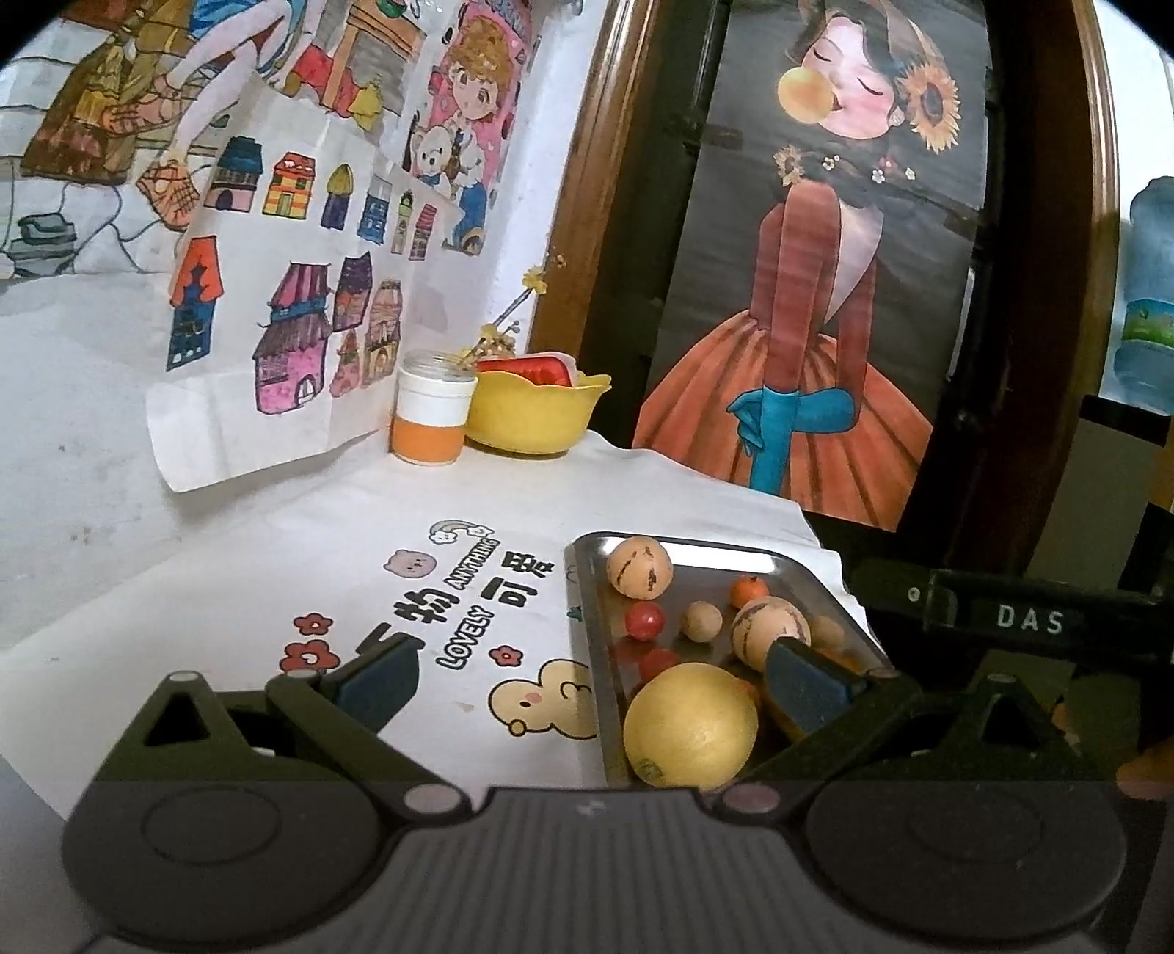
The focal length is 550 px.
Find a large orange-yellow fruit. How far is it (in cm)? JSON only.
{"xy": [637, 564], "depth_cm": 36.5}
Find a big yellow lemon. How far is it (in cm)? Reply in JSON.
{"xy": [690, 726], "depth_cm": 19.7}
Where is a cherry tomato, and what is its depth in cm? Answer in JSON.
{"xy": [646, 617], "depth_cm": 32.1}
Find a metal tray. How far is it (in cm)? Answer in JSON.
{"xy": [703, 568], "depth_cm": 44.4}
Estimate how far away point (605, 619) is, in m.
0.336
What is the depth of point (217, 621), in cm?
23.4
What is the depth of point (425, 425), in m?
0.525
